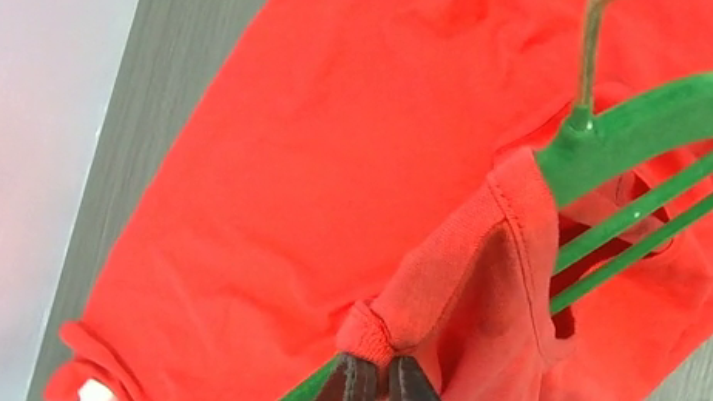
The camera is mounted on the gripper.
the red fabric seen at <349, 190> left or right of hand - left
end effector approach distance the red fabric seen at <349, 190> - 28.9 centimetres
